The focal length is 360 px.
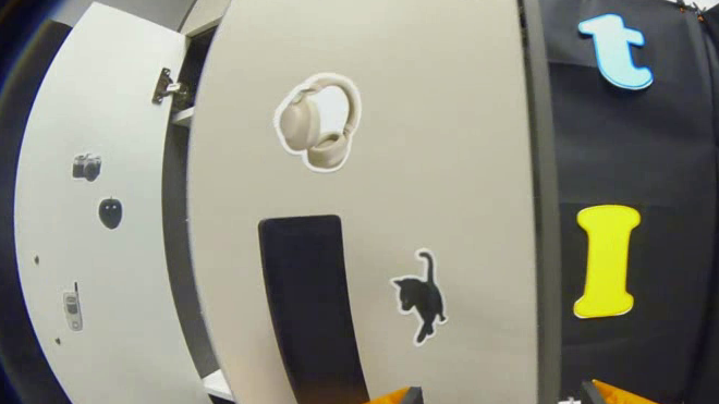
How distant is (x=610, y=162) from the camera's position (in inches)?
25.19

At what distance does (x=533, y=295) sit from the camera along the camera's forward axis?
10.18 inches

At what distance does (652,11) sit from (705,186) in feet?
2.226

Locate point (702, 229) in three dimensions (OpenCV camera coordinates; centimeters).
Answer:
(82.5, 5.8, 54.1)

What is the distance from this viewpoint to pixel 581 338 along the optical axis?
608 mm

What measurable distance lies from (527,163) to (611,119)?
24.38 inches

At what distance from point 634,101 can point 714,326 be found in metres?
0.720

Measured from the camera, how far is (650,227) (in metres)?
0.591

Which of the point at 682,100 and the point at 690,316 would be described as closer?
the point at 690,316

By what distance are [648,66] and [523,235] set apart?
2.801 ft

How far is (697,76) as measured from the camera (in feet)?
1.891

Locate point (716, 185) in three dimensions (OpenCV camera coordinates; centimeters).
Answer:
(88.5, -8.1, 53.6)

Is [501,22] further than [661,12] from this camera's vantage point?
No

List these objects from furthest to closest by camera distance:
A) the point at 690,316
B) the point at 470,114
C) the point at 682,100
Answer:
1. the point at 682,100
2. the point at 690,316
3. the point at 470,114

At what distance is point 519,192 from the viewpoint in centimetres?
25.9

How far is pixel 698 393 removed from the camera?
442 millimetres

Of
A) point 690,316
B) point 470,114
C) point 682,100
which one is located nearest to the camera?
point 470,114

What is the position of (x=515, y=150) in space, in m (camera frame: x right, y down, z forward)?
(0.124, -0.050, 0.260)

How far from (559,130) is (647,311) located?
1.821 ft

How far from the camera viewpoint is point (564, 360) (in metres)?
0.611

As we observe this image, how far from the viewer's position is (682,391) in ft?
1.626

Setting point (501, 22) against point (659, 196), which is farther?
point (659, 196)

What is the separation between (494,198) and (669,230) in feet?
2.309
